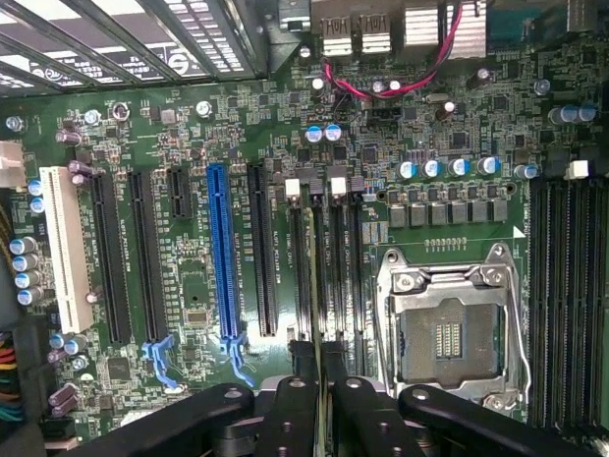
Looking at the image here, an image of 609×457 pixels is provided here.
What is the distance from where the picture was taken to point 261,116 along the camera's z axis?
0.200 meters

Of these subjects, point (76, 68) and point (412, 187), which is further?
point (412, 187)

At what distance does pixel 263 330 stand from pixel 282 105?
0.118 metres

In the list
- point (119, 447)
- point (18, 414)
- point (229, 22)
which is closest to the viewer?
point (119, 447)

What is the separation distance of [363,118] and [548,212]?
10.8 centimetres

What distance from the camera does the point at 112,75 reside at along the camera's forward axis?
0.180 m

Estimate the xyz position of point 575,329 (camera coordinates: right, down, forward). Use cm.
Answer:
(14.4, 5.4, 20.4)

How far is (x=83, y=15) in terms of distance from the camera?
0.397 feet

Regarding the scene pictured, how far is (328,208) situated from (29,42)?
0.460 ft

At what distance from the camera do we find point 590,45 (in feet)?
0.636

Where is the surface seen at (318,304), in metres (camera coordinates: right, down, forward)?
(0.008, 0.040, 0.205)

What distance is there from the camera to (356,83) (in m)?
0.195

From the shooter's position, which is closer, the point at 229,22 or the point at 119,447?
the point at 119,447

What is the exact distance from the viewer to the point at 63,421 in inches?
8.53

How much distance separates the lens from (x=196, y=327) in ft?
0.692

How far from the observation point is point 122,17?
12.4cm

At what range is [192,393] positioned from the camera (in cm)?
21.4

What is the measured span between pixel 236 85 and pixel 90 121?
3.06 inches

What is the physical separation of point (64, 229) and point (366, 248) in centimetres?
15.5

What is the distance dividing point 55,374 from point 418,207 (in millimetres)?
220

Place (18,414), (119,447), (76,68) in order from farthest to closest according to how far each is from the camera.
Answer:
(18,414) > (76,68) > (119,447)

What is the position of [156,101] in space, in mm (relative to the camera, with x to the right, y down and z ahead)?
(-76, -65, 199)
